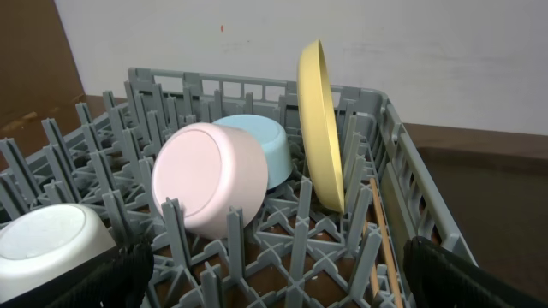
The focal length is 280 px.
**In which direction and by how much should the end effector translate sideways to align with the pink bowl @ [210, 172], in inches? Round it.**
Roughly 2 in left for the pink bowl @ [210, 172].

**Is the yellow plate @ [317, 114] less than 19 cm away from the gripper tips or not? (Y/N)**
Y

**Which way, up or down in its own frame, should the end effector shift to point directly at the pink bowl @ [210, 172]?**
For pointing at the pink bowl @ [210, 172], the required vertical shift in the end effector's frame is down.

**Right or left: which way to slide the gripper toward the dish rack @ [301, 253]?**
From what I can see, right.

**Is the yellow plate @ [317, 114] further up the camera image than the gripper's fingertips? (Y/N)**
Y.

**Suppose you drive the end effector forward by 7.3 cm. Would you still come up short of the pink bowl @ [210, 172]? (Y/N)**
Y

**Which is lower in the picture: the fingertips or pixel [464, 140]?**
In the picture, the fingertips appear lower than pixel [464, 140].

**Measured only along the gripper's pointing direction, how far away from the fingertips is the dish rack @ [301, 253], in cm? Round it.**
Looks like 10 cm.

